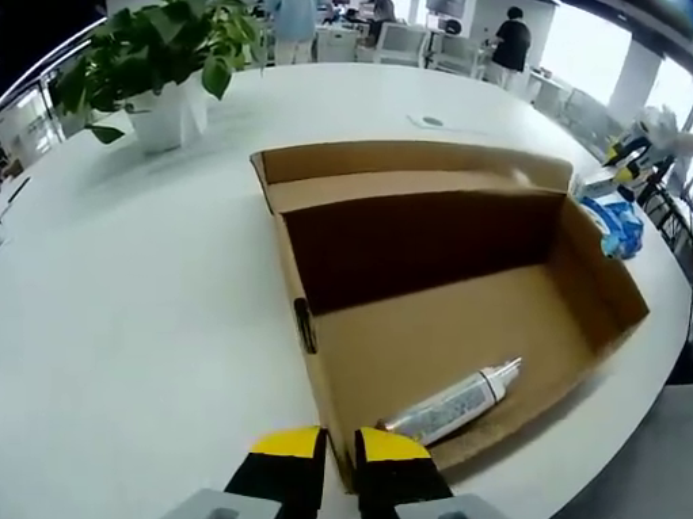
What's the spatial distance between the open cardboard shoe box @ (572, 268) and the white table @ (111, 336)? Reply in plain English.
About 47.2 cm apart.
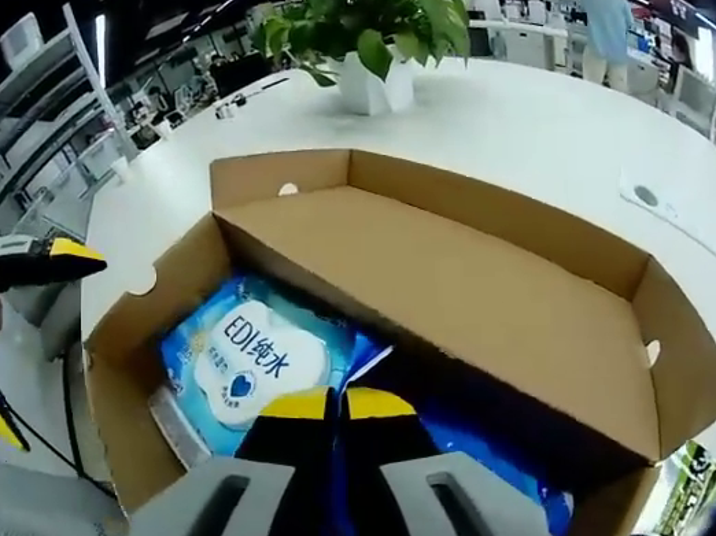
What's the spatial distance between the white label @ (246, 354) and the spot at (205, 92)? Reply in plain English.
About 653.9 cm apart.
